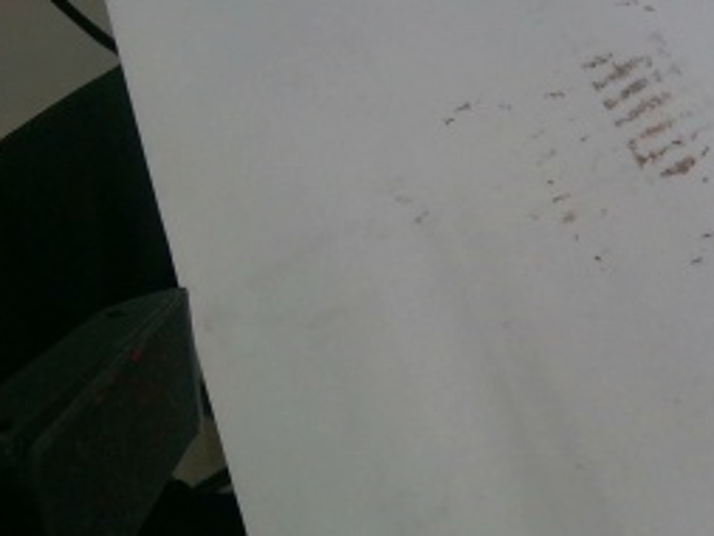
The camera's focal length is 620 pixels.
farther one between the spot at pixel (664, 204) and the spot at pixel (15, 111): The spot at pixel (15, 111)
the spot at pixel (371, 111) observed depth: 31.1 centimetres
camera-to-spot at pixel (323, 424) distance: 27.2 centimetres
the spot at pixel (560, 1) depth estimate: 30.1 centimetres
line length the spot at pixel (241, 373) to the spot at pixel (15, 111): 112.3 centimetres
